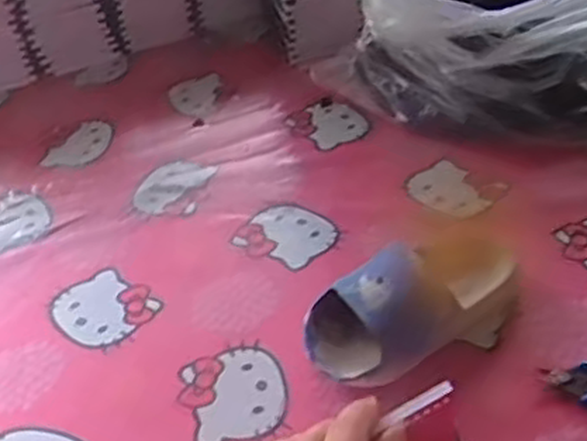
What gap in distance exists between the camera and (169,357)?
611mm

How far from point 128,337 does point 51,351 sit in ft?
0.192

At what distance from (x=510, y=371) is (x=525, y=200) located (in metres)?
0.188

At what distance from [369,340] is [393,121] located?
11.11 inches

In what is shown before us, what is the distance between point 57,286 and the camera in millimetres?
677

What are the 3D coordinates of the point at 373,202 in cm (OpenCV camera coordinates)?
(7.1, -1.6, 71.4)

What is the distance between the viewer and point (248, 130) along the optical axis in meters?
0.820

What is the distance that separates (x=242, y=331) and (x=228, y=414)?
0.254ft

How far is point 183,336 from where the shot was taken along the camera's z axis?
2.058ft

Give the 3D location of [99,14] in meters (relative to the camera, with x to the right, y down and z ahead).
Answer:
(-0.223, -0.236, 0.918)

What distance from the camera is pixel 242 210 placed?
729 millimetres

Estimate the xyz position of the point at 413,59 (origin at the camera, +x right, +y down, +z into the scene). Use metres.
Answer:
(0.117, -0.157, 0.785)

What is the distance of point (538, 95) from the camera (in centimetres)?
73.7

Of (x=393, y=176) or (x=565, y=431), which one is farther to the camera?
(x=393, y=176)

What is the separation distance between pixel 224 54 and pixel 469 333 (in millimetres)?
462

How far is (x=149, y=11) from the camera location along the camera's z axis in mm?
935

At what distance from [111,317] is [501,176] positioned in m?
0.359

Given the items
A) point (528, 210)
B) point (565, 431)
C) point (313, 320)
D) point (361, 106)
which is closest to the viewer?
point (565, 431)

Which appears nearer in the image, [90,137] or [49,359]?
[49,359]

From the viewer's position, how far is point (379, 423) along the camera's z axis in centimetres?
41.6

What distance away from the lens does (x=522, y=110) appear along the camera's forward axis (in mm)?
739

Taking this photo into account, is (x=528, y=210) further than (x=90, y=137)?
No

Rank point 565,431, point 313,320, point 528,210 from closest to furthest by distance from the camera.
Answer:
1. point 565,431
2. point 313,320
3. point 528,210
